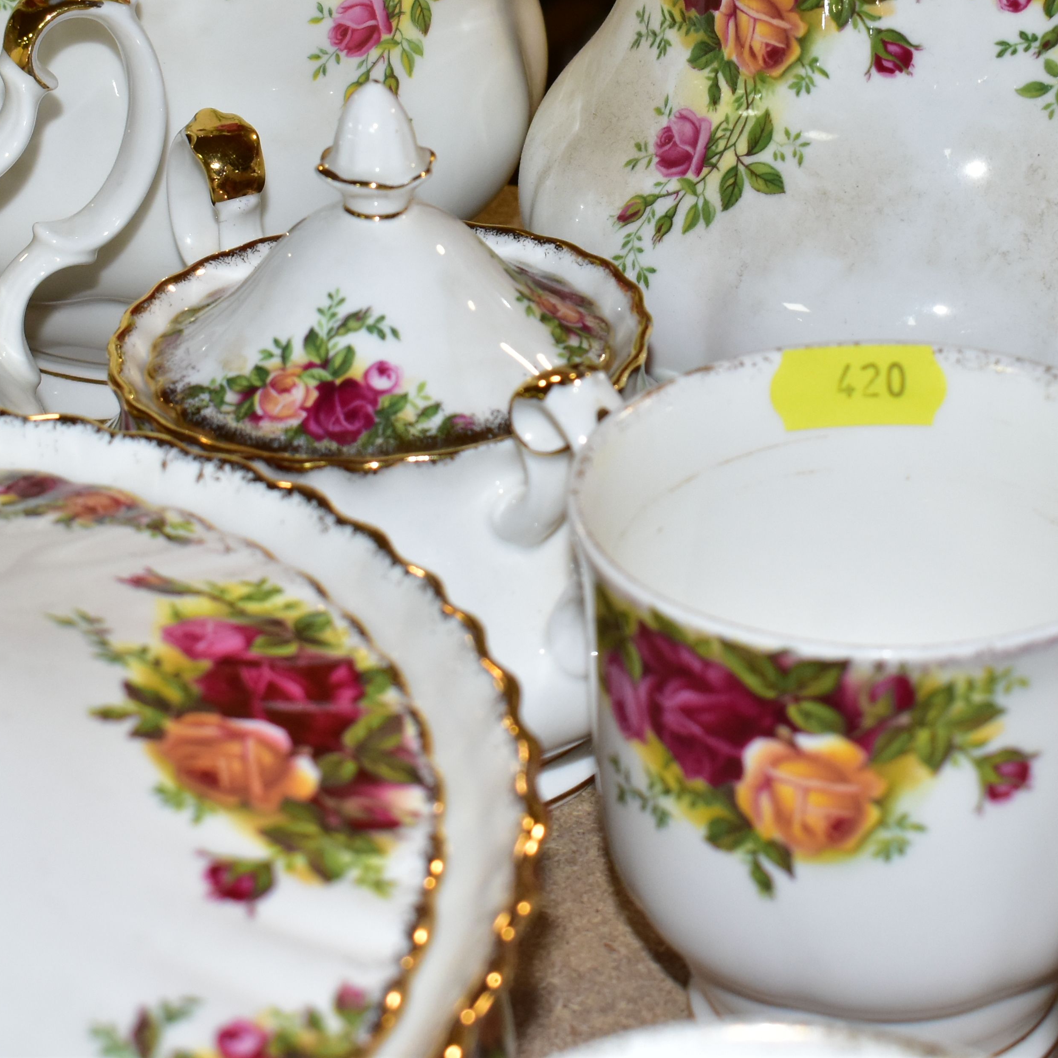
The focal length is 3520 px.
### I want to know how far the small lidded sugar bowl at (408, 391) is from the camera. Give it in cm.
71.7 cm

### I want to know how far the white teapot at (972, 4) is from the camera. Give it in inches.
29.2 in

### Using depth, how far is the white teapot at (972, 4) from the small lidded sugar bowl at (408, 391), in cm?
14.4 cm

